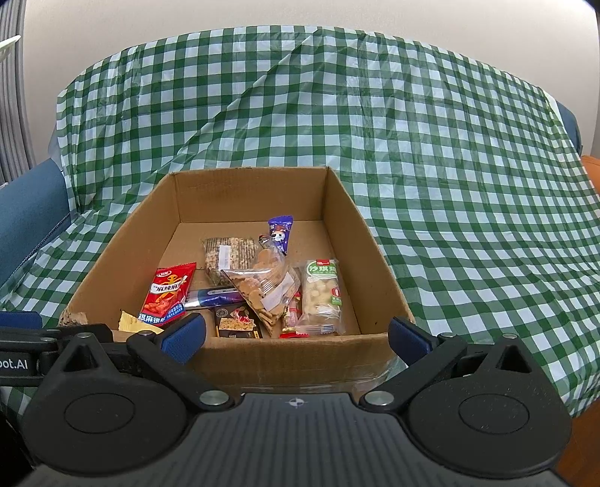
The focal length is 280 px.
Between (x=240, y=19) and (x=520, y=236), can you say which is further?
(x=240, y=19)

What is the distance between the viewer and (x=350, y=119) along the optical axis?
61.5 cm

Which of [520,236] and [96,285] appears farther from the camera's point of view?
[520,236]

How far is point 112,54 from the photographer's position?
1.980ft

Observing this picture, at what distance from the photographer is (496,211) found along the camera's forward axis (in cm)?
58.1

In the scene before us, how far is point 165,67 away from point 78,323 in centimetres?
67.4

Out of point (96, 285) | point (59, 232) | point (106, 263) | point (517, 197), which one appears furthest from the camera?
point (517, 197)

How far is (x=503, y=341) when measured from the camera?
7.4 centimetres

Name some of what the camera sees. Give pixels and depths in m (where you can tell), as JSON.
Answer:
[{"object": "clear cookie bag", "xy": [263, 289]}, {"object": "green-labelled cake packet", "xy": [323, 296], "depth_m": 0.310}, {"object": "green checked cloth", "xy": [450, 169], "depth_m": 0.610}, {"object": "red spicy packet", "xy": [167, 292], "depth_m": 0.328}, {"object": "purple wrapper", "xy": [279, 232], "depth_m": 0.411}, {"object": "cardboard box", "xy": [248, 187], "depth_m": 0.471}]

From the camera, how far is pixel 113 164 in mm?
604

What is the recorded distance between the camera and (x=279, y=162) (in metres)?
0.601

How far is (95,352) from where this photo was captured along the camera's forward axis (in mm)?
67

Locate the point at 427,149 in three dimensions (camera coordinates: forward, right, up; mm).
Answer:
(614, 324, 253)

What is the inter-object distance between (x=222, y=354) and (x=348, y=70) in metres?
0.706

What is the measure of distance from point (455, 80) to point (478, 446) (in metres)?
0.900

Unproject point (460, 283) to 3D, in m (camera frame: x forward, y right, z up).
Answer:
(0.423, 0.281, -0.057)

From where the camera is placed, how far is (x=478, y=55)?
26.55 inches

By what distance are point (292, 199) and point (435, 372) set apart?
0.446 m
